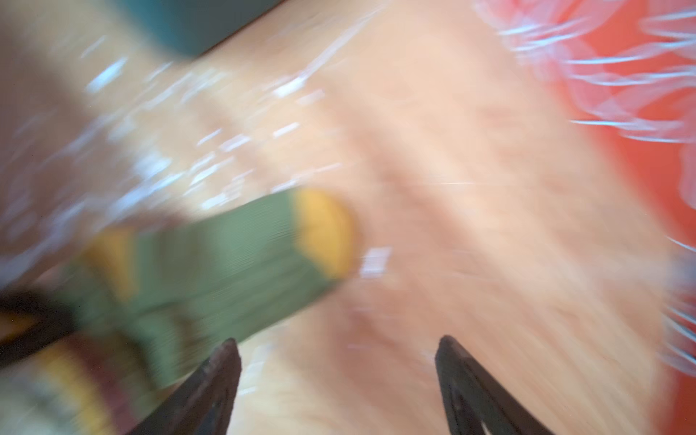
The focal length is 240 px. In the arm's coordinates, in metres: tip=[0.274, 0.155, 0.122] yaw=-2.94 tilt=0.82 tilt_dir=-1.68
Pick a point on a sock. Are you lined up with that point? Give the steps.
Sock: at (226, 263)
Going straight down, the gripper lands at: (295, 321)
Offset right in the image ≈ -0.055 m
Offset up in the image ≈ 0.041 m
Image right, in the arm's axes = (cos(yaw), sin(yaw)) = (cos(-2.94), sin(-2.94)) = (-0.980, -0.200)
Image up, in the arm's axes = (-sin(yaw), cos(yaw)) = (0.200, -0.980)
Move = offset right · image right + offset up · image up = -0.055 · (-0.980, -0.200) + 0.041 · (0.200, -0.980) = (0.062, -0.029) m
Target = tip + move = (0.274, 0.155) + (0.062, -0.029) = (0.336, 0.126) m
Length of the move = √(0.062² + (-0.029)²) = 0.068 m
Lined up (within 0.02 m)? 0.068 ≥ 0.02, so no
